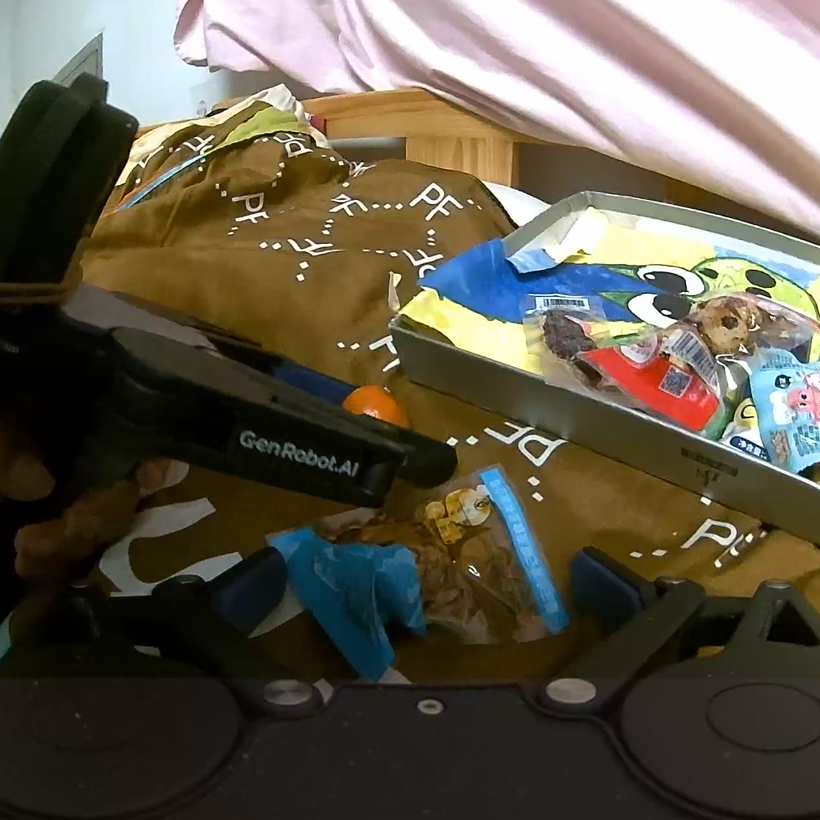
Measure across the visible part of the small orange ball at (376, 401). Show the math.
True span ≈ 2.5 cm
Edge pixels: (349, 394), (405, 410)
Span in pixels = √((405 - 349)² + (410 - 394)²) = 58 px
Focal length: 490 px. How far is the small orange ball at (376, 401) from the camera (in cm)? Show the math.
Depth = focal length · true span / span in pixels = 490 · 2.5 / 58 = 21.1 cm
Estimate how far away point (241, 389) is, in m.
0.109
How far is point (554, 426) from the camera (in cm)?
20.7
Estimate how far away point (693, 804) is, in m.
0.033
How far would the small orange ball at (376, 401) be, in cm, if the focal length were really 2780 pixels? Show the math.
Depth = focal length · true span / span in pixels = 2780 · 2.5 / 58 = 119.8 cm
